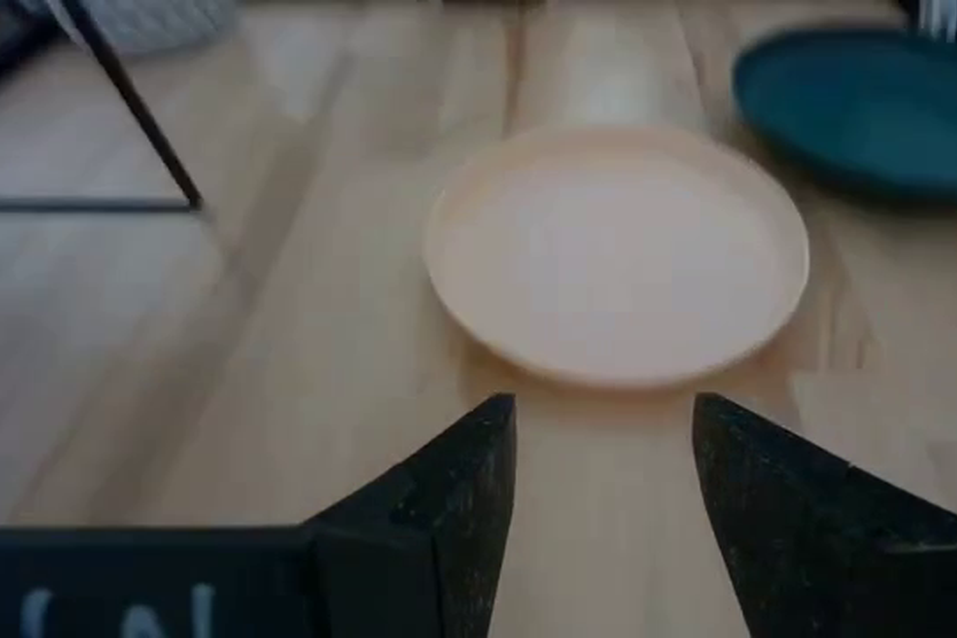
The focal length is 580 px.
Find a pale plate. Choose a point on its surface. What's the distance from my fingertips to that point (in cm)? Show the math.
Where the fingertips would meet: at (616, 425), depth ~ 11.0 cm
Pale plate: at (619, 254), depth ~ 29.7 cm
Forward = object depth - fingertip depth = 29.7 - 11.0 = 18.7 cm
Right of the fingertips ~ 1.9 cm
Down from the fingertips ~ -5.6 cm
Straight-line distance = sqrt(forward**2 + right**2 + down**2) = sqrt(18.7**2 + 1.9**2 + (-5.6)**2) = 19.6 cm
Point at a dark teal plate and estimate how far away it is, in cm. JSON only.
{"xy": [918, 117], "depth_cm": 37.8}
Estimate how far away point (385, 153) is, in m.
0.361
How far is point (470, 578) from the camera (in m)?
0.072
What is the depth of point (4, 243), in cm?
30.6
